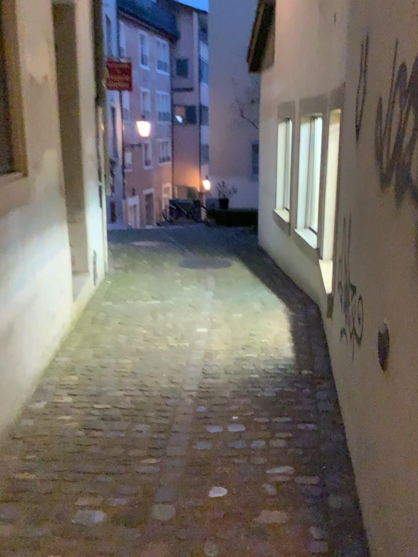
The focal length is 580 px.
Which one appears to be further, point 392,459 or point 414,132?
point 392,459

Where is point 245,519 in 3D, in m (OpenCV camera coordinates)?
(0.13, 0.82, 2.00)

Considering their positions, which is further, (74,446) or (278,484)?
(74,446)

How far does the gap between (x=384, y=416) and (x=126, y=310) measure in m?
3.40

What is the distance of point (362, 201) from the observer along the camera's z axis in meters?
2.24

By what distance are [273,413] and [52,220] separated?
77.5 inches

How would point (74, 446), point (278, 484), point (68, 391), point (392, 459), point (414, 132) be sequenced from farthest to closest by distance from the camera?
1. point (68, 391)
2. point (74, 446)
3. point (278, 484)
4. point (392, 459)
5. point (414, 132)

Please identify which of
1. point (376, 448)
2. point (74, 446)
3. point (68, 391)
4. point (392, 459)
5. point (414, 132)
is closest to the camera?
point (414, 132)

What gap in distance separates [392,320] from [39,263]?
2.38 meters

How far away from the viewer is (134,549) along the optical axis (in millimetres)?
1864

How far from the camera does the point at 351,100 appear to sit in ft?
9.04

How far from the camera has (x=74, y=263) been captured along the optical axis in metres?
4.59

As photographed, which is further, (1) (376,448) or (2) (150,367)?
(2) (150,367)

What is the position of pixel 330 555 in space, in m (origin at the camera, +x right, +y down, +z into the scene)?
(0.38, 0.86, 1.81)

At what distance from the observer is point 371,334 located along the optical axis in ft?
6.37

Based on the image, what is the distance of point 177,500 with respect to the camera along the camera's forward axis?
214cm

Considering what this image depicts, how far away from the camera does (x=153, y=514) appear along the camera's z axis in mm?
2056

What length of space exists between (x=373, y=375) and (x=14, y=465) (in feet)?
4.88

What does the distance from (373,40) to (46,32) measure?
2490mm

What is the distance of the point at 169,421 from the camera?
279 cm

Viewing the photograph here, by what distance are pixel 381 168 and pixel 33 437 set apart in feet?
6.18

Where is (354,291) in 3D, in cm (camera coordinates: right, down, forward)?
(61, 5, 241)

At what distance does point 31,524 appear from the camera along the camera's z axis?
2.00m
